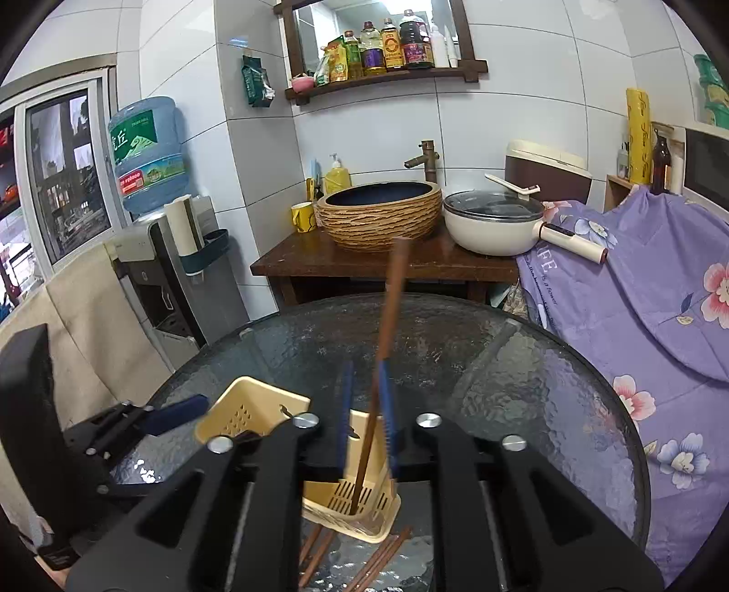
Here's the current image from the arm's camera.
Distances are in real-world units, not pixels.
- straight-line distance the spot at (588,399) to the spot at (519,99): 984 mm
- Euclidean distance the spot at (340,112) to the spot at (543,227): 854 mm
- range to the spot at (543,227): 555 mm
